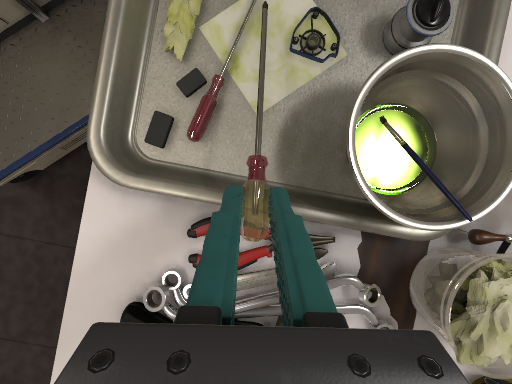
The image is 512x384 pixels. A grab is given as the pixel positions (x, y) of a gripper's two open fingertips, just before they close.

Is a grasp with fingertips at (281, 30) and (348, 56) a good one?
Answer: Yes

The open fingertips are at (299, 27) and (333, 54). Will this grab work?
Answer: No

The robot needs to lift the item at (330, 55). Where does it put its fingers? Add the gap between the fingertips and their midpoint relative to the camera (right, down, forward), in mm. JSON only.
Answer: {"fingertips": [[288, 20], [344, 61]], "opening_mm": 62, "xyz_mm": [55, -137, 229]}

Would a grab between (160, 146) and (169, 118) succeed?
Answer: No

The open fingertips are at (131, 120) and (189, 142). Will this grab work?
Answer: No

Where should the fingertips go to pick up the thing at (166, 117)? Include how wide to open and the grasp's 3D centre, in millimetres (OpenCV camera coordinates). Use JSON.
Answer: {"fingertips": [[154, 153], [168, 108]], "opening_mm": 43, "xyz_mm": [-86, -55, 227]}

